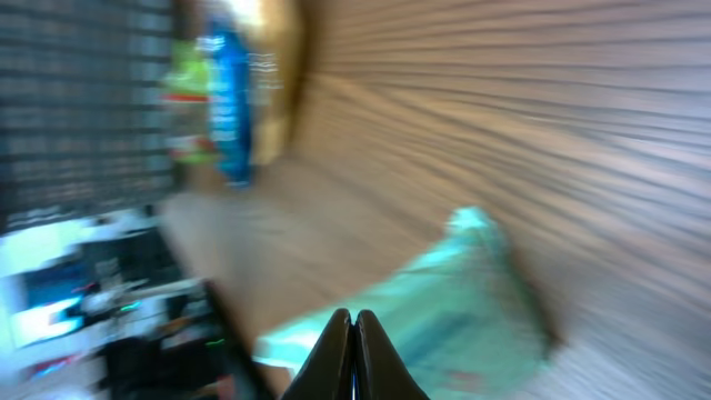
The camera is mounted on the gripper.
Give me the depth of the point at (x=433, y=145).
That's 21.5 cm.
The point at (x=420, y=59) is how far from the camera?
Looks like 21.7 cm.
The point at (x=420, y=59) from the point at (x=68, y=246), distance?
roughly 369.5 cm
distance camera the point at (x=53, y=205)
Around 52.4 cm.
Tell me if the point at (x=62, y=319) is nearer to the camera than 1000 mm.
No
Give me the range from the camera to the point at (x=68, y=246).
It's 297.5 cm away.
